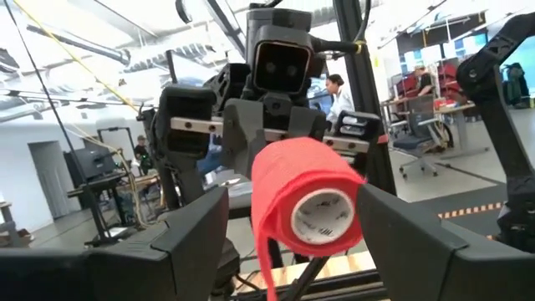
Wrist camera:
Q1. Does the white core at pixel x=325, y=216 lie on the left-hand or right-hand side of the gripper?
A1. Right.

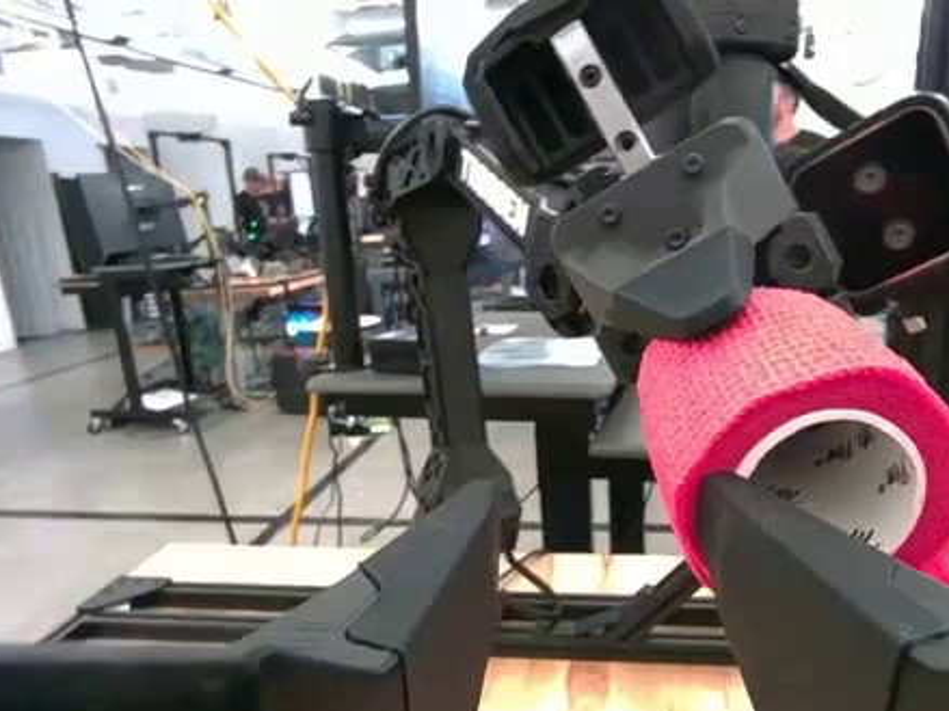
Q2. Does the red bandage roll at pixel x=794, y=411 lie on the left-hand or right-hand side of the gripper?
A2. Right.

